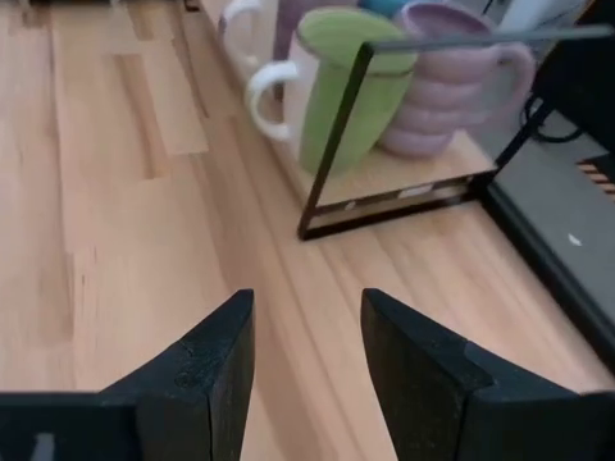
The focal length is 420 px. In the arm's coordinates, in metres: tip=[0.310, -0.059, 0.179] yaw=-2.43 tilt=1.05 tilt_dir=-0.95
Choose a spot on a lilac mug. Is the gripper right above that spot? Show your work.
Lilac mug: pixel (437, 110)
Spot straight below the gripper: (247, 454)
Offset right in the picture: about 0.132 m
Offset up in the picture: about 0.227 m
Picture right, in the arm's axes = (cos(yaw), sin(yaw)) = (cos(-2.43), sin(-2.43)) = (-0.757, -0.653)
Picture up, in the arm's axes = (-sin(yaw), cos(yaw)) = (0.653, -0.757)
Move = offset right * picture right + offset up * picture up = 0.132 * (-0.757, -0.653) + 0.227 * (0.653, -0.757) = (0.048, -0.258) m
Goal = tip + move = (0.310, -0.059) + (0.048, -0.258) = (0.358, -0.317) m
Length of the move = sqrt(0.048^2 + (-0.258)^2) = 0.262 m
Lined up (within 0.02 m)? 0.262 >= 0.02, so no
